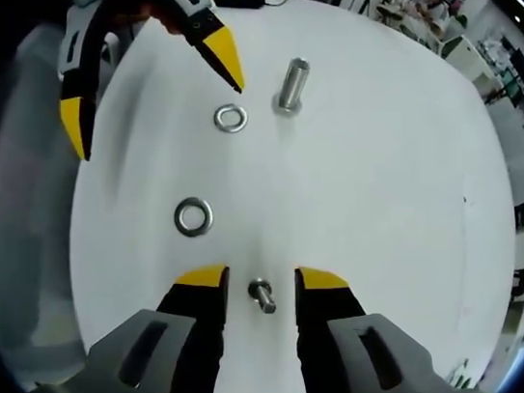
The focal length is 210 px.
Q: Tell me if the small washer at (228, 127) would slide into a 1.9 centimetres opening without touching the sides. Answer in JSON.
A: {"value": false}
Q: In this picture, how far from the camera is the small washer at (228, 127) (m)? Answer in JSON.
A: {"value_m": 0.206}
